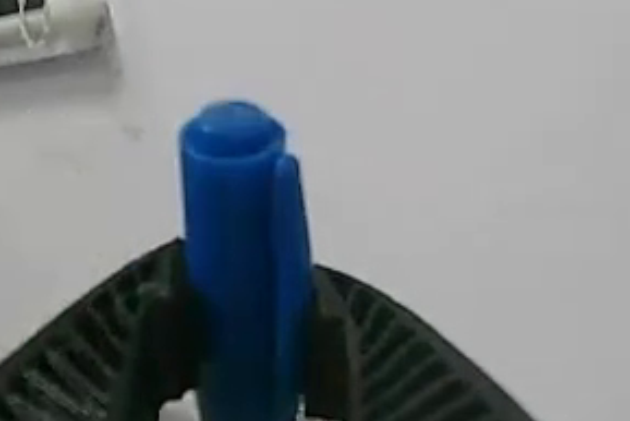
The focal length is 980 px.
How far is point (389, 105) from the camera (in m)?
0.513
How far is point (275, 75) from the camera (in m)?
0.557
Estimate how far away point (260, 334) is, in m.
0.117
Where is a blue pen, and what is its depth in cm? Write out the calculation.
Location: (243, 193)
Endpoints: (204, 351), (304, 342)
Span in the image = sqrt((304 - 204)**2 + (351 - 342)**2) = 100 px
Real span ~ 1.2 cm
Depth = focal length * real span / span in the image = 980 * 1.2 / 100 = 11.8 cm
